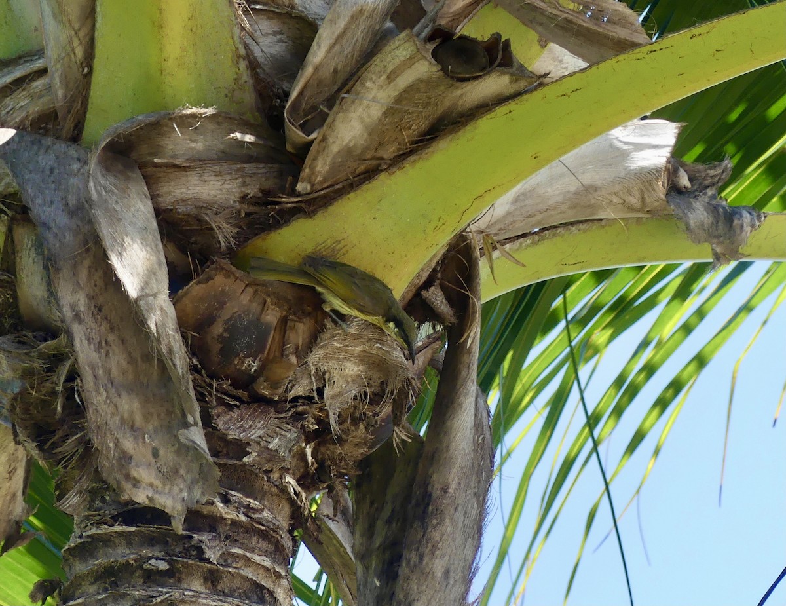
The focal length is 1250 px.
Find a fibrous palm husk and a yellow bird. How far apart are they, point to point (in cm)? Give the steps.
Fibrous palm husk: pixel (408, 103), depth ~ 115.3 cm
Yellow bird: pixel (344, 292), depth ~ 114.7 cm
Offset across the image ~ 18.5 cm
Depth offset = 115.3 - 114.7 = 0.6 cm
Distance = sqrt(offset across the image**2 + depth offset**2) = sqrt(18.5**2 + 0.6**2) = 18.5 cm
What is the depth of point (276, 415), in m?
1.166
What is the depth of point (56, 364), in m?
1.156
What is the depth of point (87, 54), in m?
1.204
